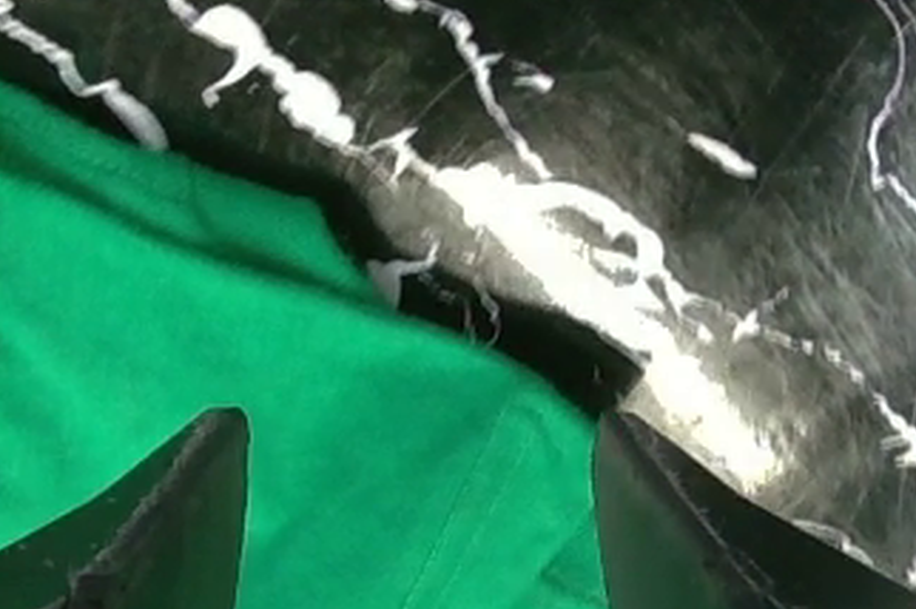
- Please say if the green cloth at 4,297 is on the left or right of the tool.
- Left
- How far is the green cloth at 4,297 beyond where the jaws currently end, along the gripper axis?
- 0.039 m
